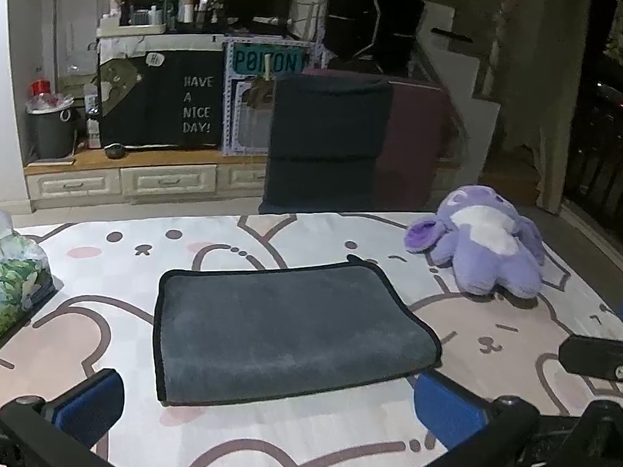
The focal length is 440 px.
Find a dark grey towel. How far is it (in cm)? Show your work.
Pixel: (287, 329)
Edges: (152, 341), (419, 319)
Size in pixels = sqrt((419 - 152)^2 + (341 - 319)^2) = 268 px
Physical size: about 29.9 cm
Depth = focal length * physical size / size in pixels = 440 * 29.9 / 268 = 49.1 cm
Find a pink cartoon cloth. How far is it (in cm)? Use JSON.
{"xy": [270, 436], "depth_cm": 38.0}
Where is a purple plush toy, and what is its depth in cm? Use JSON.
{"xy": [488, 246], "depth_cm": 56.2}
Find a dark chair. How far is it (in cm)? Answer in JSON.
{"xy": [329, 147], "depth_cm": 128.7}
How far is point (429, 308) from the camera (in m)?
0.547
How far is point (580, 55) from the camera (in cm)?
210.5
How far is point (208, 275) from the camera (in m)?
0.545
